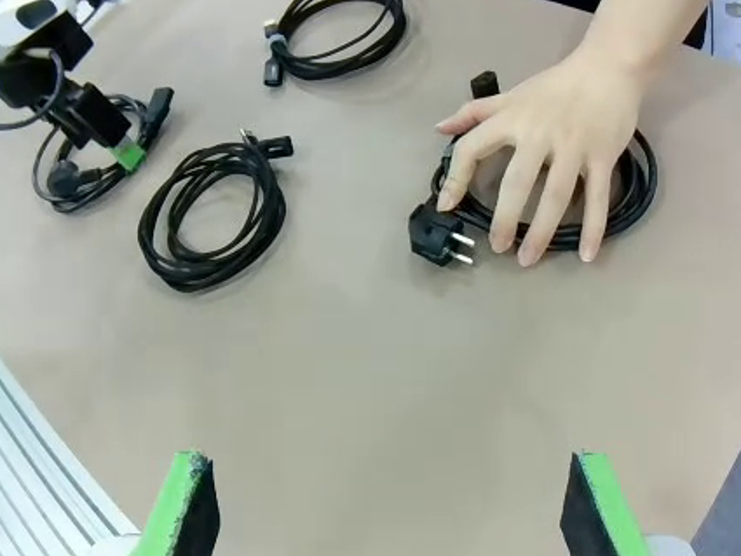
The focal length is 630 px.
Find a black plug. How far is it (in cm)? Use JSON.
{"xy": [436, 236], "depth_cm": 44.3}
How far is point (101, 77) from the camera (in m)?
0.726
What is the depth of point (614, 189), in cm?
45.0
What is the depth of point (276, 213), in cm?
51.4
